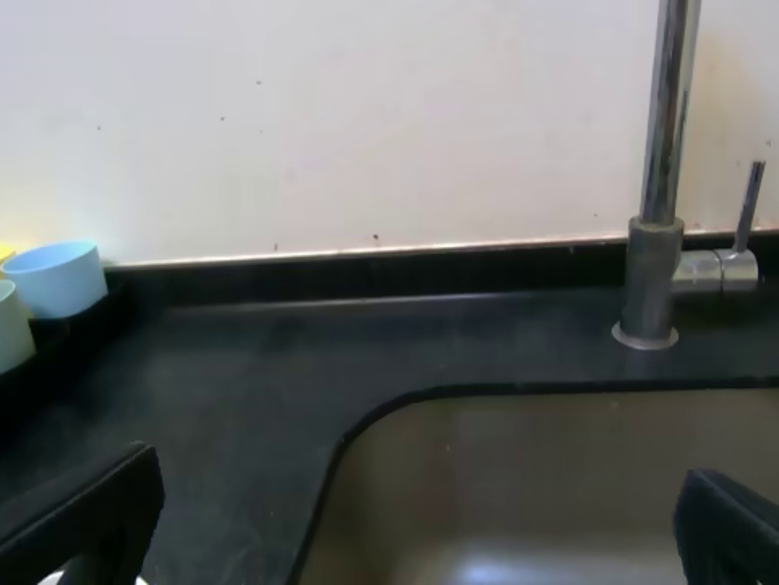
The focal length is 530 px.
Query: how far in front of the tool tip is the faucet at column 661, row 195, along the approach
Reply in plain English.
Result: 283 mm ahead.
Query: Which way is the faucet at column 661, row 195, left or right of the gripper jaws? Reply in plain English.
Result: Pretty sure it's right.
